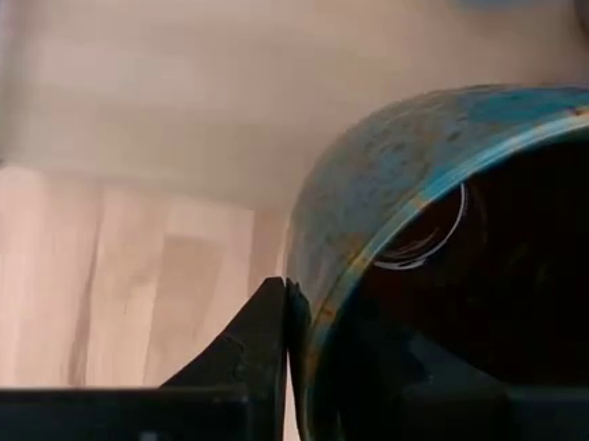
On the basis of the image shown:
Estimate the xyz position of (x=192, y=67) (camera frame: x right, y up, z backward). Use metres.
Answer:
(-0.042, 0.063, -0.178)

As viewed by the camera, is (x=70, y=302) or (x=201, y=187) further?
(x=70, y=302)

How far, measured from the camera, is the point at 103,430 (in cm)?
3.4

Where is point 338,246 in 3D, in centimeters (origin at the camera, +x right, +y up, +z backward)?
(0.8, -0.5, -8.2)

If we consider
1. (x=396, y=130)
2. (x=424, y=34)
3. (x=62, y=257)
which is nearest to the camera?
(x=396, y=130)

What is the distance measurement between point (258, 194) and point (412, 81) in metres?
0.091

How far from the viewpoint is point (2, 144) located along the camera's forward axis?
0.158m

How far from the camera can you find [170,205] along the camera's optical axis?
1.082ft

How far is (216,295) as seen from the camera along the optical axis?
358 millimetres

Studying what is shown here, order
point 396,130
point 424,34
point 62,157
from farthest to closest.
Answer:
point 424,34 → point 62,157 → point 396,130

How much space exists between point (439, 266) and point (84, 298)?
10.29 inches

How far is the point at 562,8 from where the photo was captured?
0.759 feet

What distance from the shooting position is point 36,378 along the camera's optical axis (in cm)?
31.9

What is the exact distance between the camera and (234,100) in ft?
0.612

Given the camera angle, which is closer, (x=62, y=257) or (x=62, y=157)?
(x=62, y=157)

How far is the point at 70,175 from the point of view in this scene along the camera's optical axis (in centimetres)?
17.1

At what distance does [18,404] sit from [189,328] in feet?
1.104

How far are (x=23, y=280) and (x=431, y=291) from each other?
27.9cm

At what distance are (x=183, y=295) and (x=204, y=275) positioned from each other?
23 millimetres

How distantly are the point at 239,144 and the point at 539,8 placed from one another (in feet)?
0.548

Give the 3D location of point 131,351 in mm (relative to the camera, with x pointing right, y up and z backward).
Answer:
(-128, -103, -342)

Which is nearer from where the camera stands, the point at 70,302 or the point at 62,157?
the point at 62,157

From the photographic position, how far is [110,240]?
0.319m
